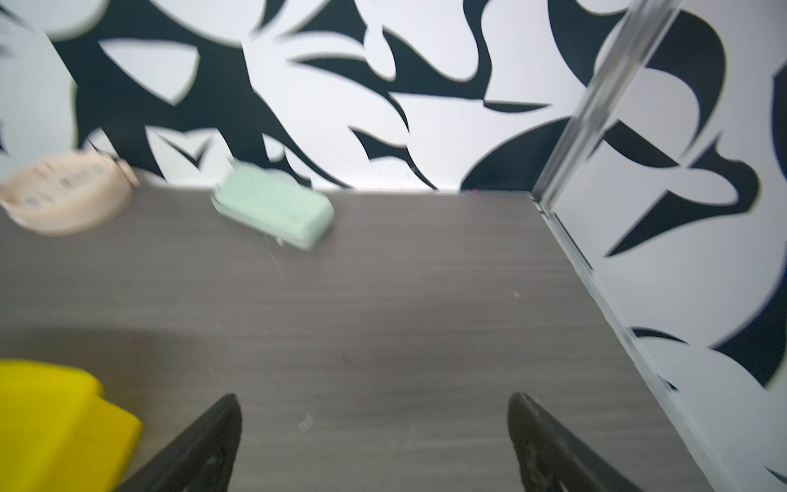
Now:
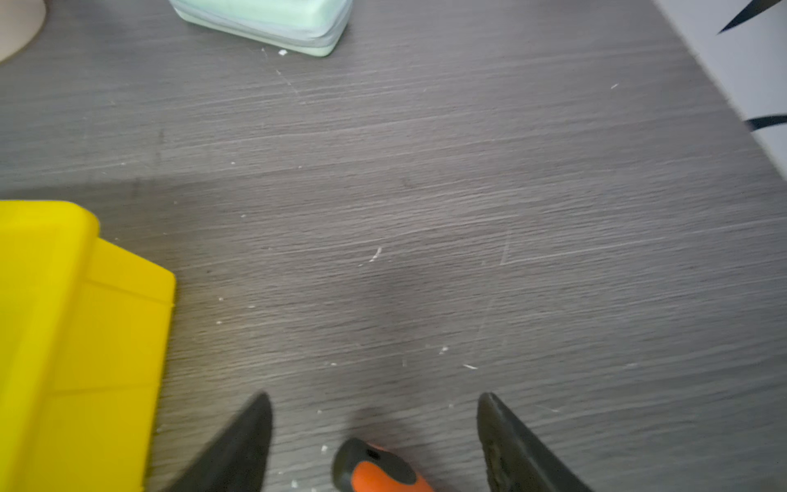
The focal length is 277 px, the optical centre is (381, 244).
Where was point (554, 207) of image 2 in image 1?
[458, 395]
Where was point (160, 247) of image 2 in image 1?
[137, 391]
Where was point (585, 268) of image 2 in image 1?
[476, 460]
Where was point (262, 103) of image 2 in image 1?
[254, 278]
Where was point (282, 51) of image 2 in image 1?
[279, 240]
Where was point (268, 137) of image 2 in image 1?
[250, 306]
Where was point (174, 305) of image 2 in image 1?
[128, 450]
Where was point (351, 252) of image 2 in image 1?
[286, 418]
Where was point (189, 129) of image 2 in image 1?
[195, 292]
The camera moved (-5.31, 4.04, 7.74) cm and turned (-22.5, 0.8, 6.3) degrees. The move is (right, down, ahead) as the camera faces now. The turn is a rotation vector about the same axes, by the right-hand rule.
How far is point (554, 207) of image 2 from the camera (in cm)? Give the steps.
Same point in image 1: (458, 395)
Lens distortion: small, but non-square pixels can throw off triangulation
Estimated depth ≈ 20.3 cm
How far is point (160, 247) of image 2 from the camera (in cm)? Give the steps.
Same point in image 1: (137, 391)
Lens distortion: small, but non-square pixels can throw off triangulation
Estimated depth ≈ 19.2 cm
